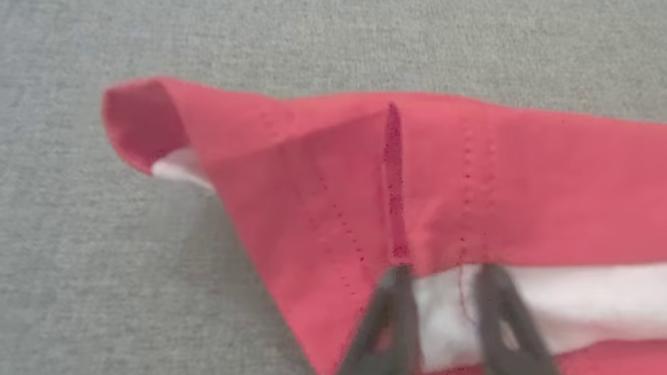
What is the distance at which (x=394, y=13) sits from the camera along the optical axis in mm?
196

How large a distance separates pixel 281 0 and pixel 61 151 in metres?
0.086

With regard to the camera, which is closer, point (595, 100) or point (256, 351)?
point (256, 351)

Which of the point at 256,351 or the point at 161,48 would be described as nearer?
the point at 256,351

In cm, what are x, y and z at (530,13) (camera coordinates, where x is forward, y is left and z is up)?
(20.2, -7.2, 6.5)

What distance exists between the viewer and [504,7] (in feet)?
0.665

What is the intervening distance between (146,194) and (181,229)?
0.55 inches

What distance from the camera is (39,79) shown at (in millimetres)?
170

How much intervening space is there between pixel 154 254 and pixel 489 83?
0.108m

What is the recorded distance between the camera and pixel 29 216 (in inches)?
5.53

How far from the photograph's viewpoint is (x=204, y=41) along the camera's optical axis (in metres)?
0.182

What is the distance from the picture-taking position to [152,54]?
6.99 inches

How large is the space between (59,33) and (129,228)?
3.08 inches

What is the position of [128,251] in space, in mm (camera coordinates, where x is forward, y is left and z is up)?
(134, 45, -15)

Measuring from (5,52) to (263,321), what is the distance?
11.5cm

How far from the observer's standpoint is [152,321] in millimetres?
123

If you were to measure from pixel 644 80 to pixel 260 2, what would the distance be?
0.132 metres

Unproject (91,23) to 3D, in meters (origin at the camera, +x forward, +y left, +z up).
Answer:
(0.187, 0.071, 0.049)

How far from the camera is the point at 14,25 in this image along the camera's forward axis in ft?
0.610

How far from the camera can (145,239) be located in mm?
136
